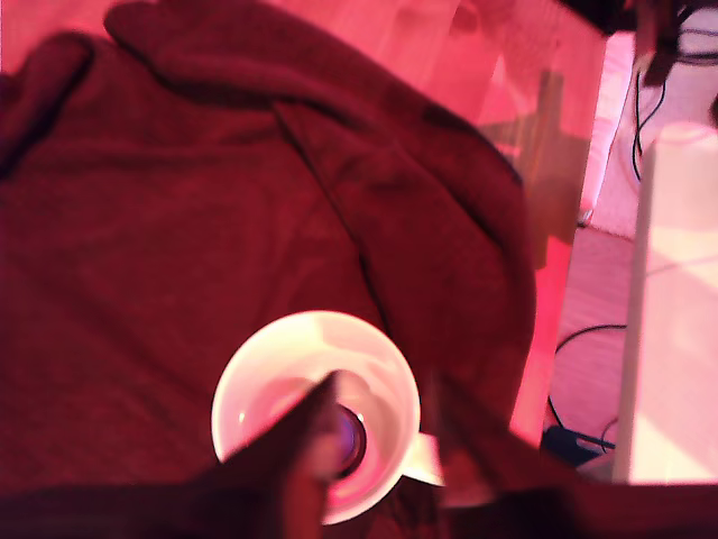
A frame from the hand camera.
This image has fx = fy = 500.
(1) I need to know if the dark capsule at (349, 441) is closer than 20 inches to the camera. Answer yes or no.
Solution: yes
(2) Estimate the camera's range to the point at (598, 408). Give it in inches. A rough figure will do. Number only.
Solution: 40
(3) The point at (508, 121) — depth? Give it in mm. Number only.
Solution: 382
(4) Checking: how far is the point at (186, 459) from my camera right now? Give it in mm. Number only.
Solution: 261
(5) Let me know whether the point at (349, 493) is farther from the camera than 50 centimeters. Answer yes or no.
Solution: no
